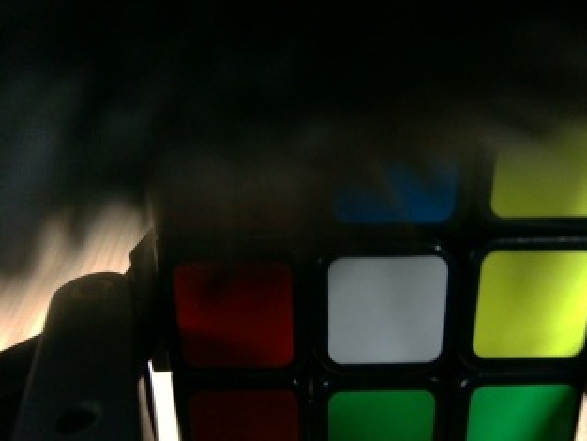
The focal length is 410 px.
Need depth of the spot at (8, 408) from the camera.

6.5 centimetres

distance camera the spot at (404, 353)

7.1 centimetres

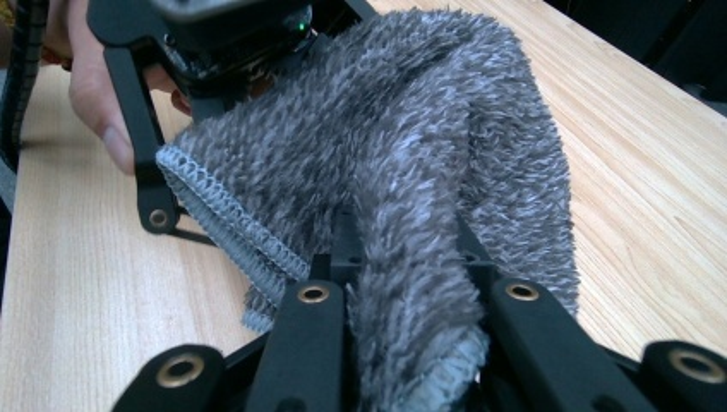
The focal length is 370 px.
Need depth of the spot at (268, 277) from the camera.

10.1 centimetres

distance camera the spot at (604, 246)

25.3 centimetres

